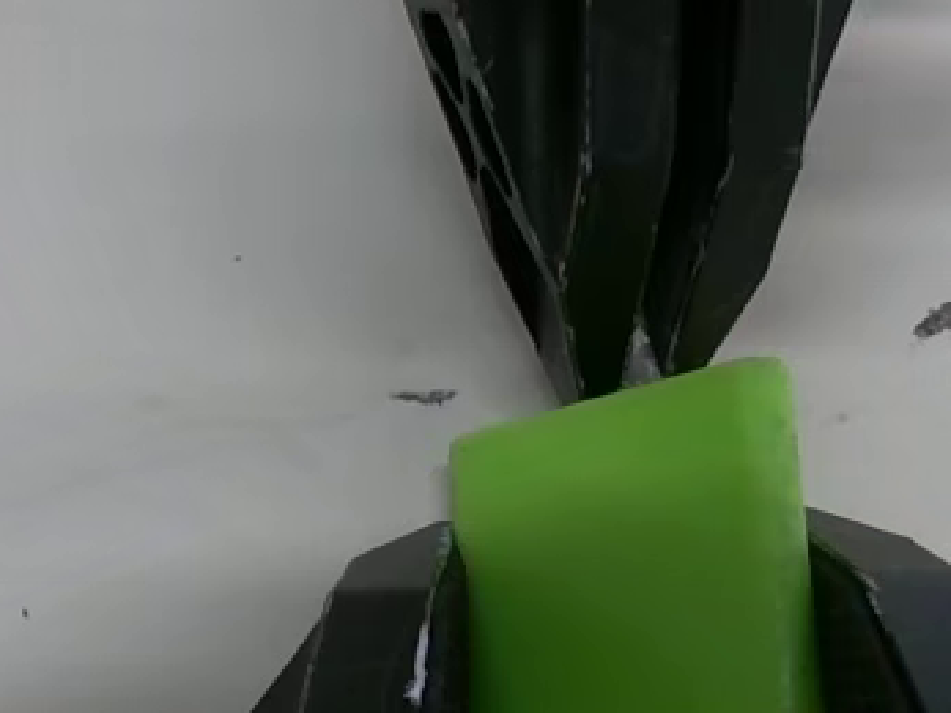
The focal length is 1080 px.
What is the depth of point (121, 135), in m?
0.106
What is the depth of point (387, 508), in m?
0.101
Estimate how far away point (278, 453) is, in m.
0.101
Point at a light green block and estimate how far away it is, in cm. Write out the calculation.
Location: (634, 549)
Edge pixels: (467, 576), (808, 543)
Apparent size = √((808 − 467)² + (576 − 543)²) = 343 px
Actual size ≈ 2.7 cm
Depth = focal length × actual size ÷ apparent size = 1080 × 2.7 ÷ 343 = 8.5 cm
